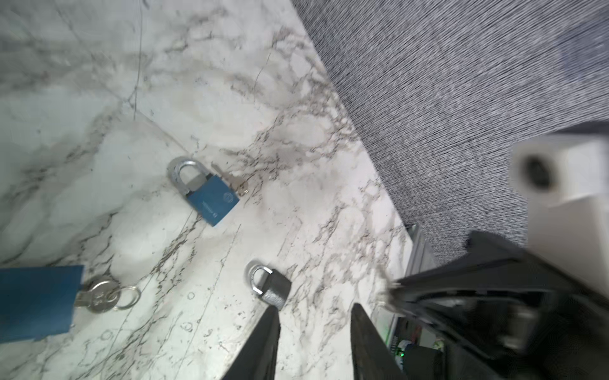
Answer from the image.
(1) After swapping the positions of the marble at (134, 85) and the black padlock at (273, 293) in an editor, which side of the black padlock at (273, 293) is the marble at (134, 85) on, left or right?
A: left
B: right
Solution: B
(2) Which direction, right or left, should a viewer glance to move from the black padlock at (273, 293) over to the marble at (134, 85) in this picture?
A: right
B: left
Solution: B
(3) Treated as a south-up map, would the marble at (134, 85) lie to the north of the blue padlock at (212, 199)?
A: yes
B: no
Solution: B
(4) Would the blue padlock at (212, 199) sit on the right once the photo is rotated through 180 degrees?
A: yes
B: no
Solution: A
